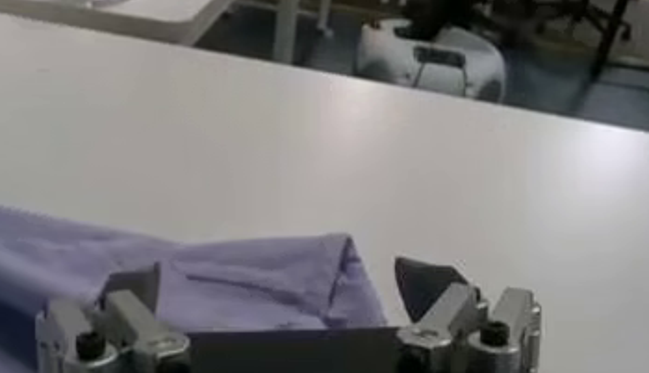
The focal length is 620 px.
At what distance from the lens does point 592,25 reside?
11.712 ft

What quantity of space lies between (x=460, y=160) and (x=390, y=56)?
1.792 m

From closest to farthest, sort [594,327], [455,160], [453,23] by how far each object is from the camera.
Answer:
1. [594,327]
2. [455,160]
3. [453,23]

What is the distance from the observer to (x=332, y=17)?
3.350 meters

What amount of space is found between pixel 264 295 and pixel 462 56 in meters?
2.040

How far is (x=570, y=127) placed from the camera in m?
0.575

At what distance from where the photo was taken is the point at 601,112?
2.728 meters

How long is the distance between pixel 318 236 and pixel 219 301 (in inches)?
3.19

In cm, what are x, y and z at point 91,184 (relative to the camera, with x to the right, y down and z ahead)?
(-15.3, -0.1, 39.6)

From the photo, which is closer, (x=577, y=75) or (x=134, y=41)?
(x=134, y=41)

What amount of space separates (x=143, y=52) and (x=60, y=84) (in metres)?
0.101

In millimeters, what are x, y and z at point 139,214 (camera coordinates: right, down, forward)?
(-115, 17, 378)

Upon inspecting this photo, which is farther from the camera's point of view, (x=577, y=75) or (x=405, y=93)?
(x=577, y=75)

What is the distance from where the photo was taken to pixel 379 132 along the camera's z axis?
51.3 cm

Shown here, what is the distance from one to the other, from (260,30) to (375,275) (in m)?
2.805

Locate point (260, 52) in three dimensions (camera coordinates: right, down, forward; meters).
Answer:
(-0.294, -0.606, 2.780)

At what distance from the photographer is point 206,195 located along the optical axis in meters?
0.405

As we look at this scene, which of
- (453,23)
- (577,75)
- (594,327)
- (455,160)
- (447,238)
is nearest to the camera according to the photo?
(594,327)

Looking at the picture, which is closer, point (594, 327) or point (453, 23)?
point (594, 327)

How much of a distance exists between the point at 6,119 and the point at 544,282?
15.50 inches

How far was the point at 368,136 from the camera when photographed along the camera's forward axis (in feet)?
1.655

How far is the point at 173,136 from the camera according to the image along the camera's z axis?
1.514 feet

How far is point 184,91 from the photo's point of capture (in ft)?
1.731
